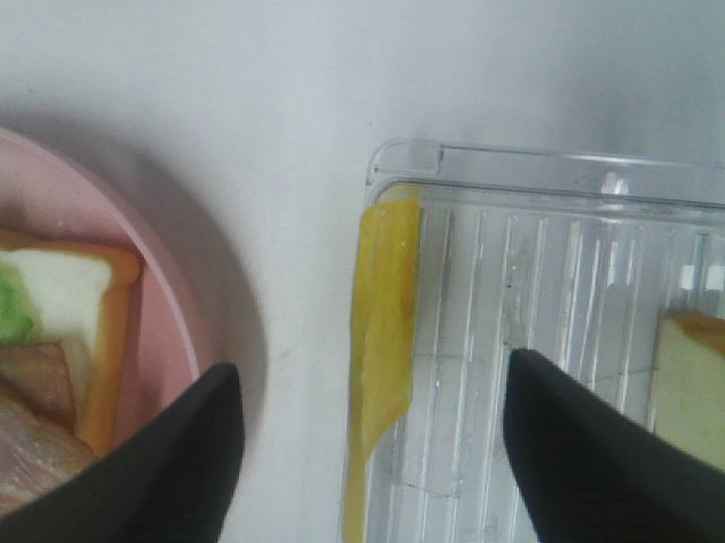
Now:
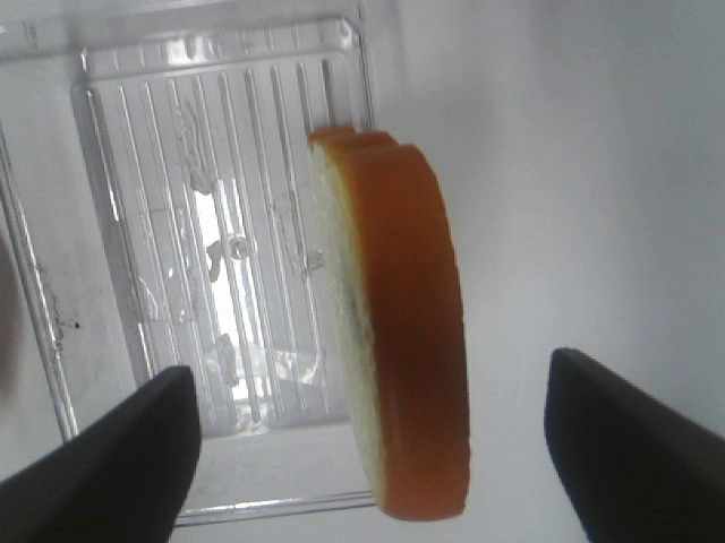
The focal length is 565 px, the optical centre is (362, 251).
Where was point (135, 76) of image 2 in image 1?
[474, 205]
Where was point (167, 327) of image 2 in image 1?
[420, 497]
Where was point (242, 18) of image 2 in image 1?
[619, 169]
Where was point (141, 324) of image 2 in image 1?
[393, 485]
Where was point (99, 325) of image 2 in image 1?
[341, 472]
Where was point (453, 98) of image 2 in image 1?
out of view
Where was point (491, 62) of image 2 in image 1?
out of view
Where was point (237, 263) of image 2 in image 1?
hidden
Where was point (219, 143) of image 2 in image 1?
[548, 298]
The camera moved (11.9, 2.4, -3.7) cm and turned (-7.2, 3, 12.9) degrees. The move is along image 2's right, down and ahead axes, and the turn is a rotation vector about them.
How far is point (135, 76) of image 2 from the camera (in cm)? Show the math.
Match in image 1: (474, 205)
Lens distortion: small
With the camera's turn undone = (474, 205) rotated by (7.2, -3, -12.9) degrees = (425, 113)
Shift in x = 425 - 135 = 290 px
Pixels from centre = 425 - 362 = 63 px
Depth = (focal length * move right - pixels from centre * move ahead) / shift = (565 * 11.9 - 63 * (-3.7)) / 290 = (6723.5 - (-233.1)) / 290 = 6956.6 / 290 = 24.0 cm
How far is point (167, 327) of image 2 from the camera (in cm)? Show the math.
Match in image 1: (420, 497)
Lens distortion: small
With the camera's turn undone = (420, 497) rotated by (7.2, -3, -12.9) degrees = (432, 401)
Shift in x = 432 - 167 = 265 px
Pixels from centre = 432 - 362 = 70 px
Depth = (focal length * move right - pixels from centre * move ahead) / shift = (565 * 11.9 - 70 * (-3.7)) / 265 = (6723.5 - (-259)) / 265 = 6982.5 / 265 = 26.3 cm
